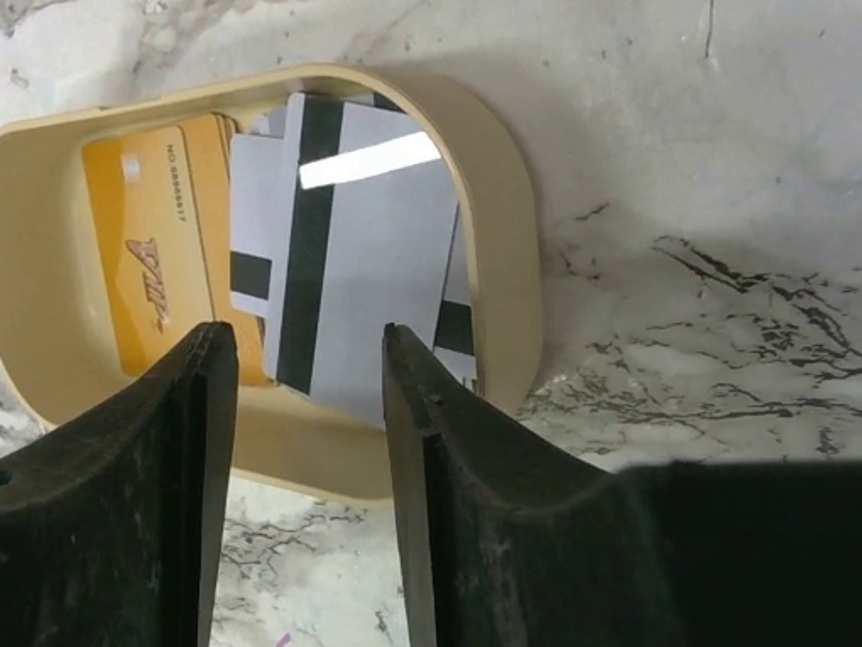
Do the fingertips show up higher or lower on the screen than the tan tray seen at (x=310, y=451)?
higher

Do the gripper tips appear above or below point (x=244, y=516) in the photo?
above

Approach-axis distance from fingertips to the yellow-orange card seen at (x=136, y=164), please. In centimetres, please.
around 9.7 cm

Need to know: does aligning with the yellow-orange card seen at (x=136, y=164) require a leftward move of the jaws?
yes

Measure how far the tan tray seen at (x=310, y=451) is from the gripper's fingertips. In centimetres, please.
around 6.1 cm

